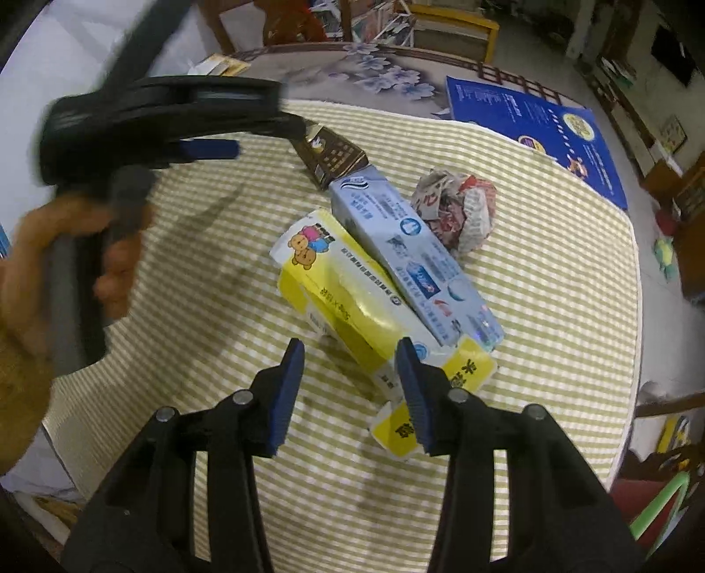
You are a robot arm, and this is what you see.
farther of the point at (210, 239) and the point at (359, 195)	the point at (210, 239)
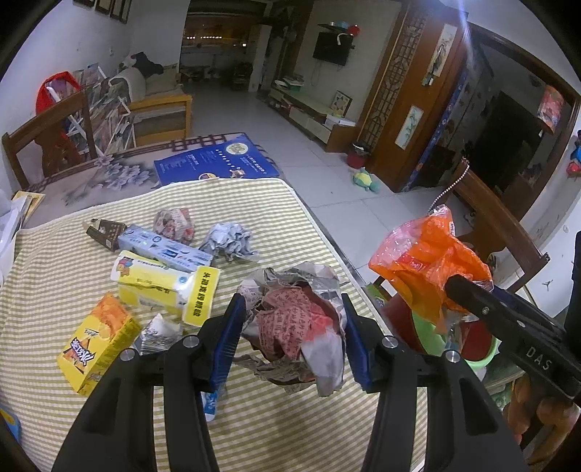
farther of the point at (131, 90) and the point at (376, 142)	the point at (376, 142)
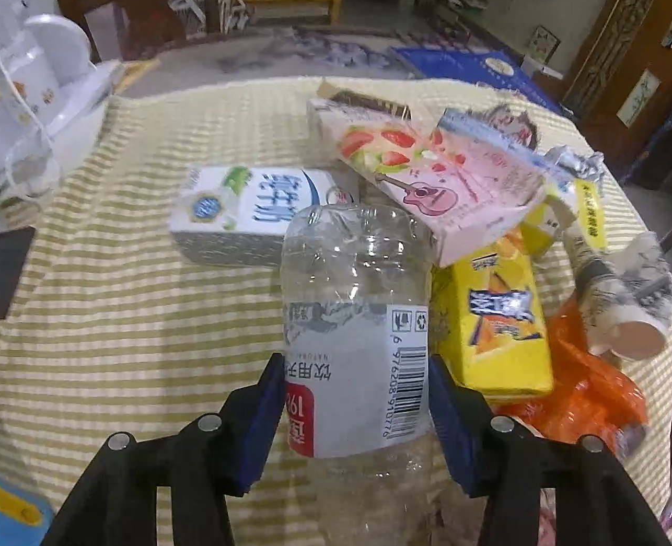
farther of the point at (104, 212) and the point at (441, 158)	the point at (104, 212)
